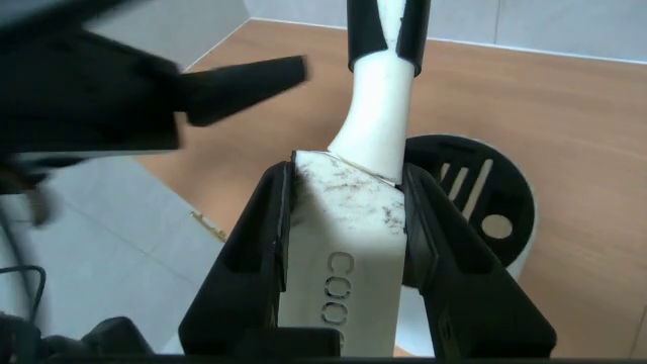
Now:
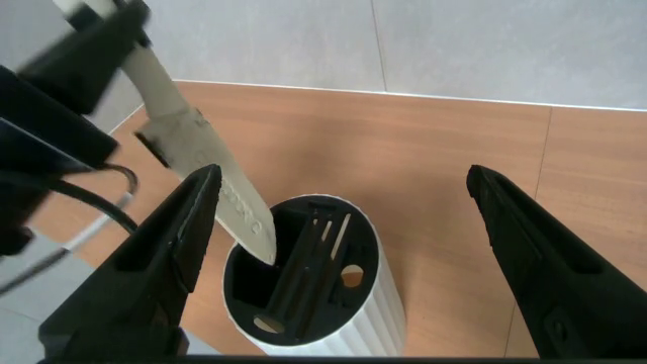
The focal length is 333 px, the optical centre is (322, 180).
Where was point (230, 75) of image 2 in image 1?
[317, 15]
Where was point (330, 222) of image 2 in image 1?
[464, 169]
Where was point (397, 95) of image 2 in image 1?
[507, 49]
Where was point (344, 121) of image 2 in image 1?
[440, 73]
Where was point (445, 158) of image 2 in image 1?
[562, 123]
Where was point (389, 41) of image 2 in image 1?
out of view
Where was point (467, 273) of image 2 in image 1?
[583, 251]
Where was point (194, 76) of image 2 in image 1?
[277, 14]
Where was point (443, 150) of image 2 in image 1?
[560, 113]
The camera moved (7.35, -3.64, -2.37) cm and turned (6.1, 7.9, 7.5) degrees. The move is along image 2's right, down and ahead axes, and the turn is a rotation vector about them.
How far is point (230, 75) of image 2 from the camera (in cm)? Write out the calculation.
Match in image 1: (317, 15)
Lens distortion: small
Without the rotation = (317, 15) rotated by (-6.1, -7.9, -7.5) degrees = (253, 60)
Shift in x = 253 - 230 = 23 px
Pixels from centre = 253 - 322 = -69 px
Depth = (focal length * move right - pixels from centre * move ahead) / shift = (333 * 7.35 - (-69) * (-2.37)) / 23 = (2447.55 - 163.53) / 23 = 2284.02 / 23 = 99.3 cm
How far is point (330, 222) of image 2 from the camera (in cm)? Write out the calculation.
Match in image 1: (464, 169)
Lens distortion: small
Without the rotation = (464, 169) rotated by (-6.1, -7.9, -7.5) degrees = (412, 189)
Shift in x = 412 - 330 = 82 px
Pixels from centre = 412 - 322 = 90 px
Depth = (focal length * move right - pixels from centre * move ahead) / shift = (333 * 7.35 - 90 * (-2.37)) / 82 = (2447.55 - (-213.3)) / 82 = 2660.85 / 82 = 32.4 cm
